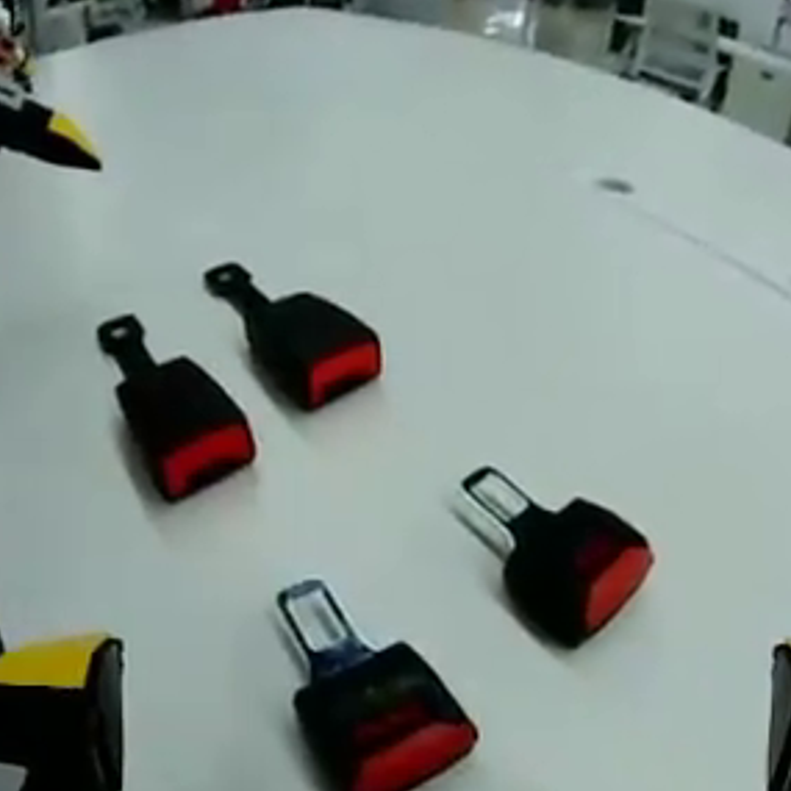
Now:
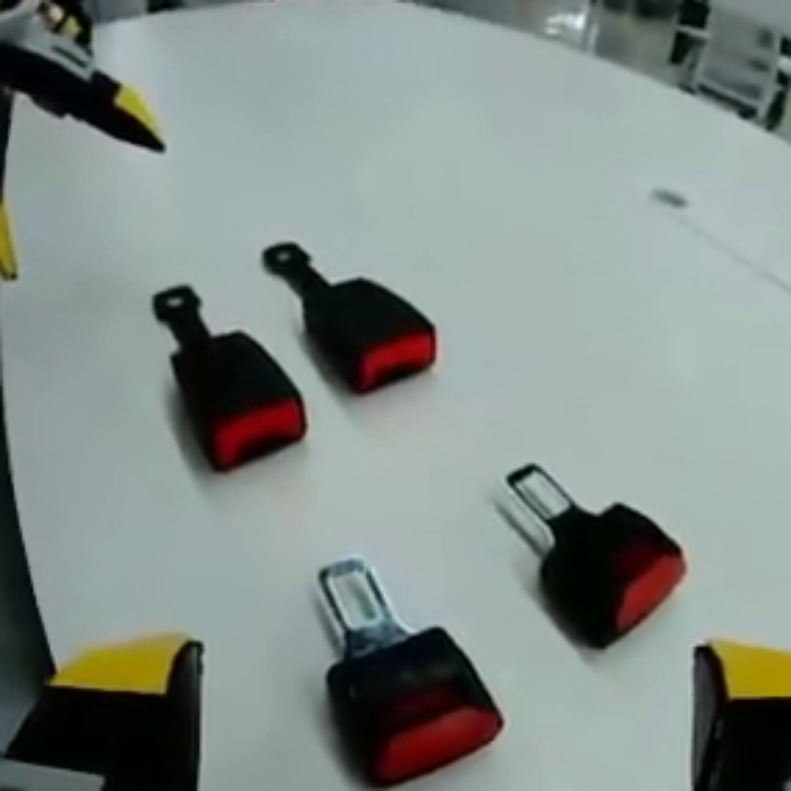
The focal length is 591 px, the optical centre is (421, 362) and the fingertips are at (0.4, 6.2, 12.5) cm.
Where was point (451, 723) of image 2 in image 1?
[423, 739]
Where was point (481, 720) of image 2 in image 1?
[454, 733]
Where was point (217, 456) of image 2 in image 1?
[167, 486]
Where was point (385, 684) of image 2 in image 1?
[352, 703]
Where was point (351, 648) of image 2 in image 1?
[316, 670]
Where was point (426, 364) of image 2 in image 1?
[372, 375]
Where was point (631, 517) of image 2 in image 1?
[592, 511]
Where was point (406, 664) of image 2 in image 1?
[371, 681]
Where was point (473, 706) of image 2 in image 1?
[444, 720]
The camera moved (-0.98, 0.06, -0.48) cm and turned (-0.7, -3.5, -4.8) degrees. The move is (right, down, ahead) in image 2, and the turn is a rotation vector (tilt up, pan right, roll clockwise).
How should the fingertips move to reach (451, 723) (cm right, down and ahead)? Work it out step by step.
Same point in image 1: (423, 739)
Lens distortion: too large to triangulate
Depth ≈ 16.8 cm
Right of the camera ≈ 1.0 cm
Down from the camera ≈ 11.9 cm
From the fingertips = (right, down, depth) - fingertips = (1.0, 11.9, 16.8) - (0.4, 6.2, 12.5) = (0.6, 5.7, 4.3) cm
Would closing now pinch that exact spot? no
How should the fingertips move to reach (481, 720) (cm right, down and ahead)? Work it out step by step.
Same point in image 1: (454, 733)
Lens distortion: too large to triangulate
Depth ≈ 17.1 cm
Right of the camera ≈ 2.0 cm
Down from the camera ≈ 12.0 cm
From the fingertips = (right, down, depth) - fingertips = (2.0, 12.0, 17.1) - (0.4, 6.2, 12.5) = (1.6, 5.8, 4.6) cm
Would closing now pinch that exact spot? no
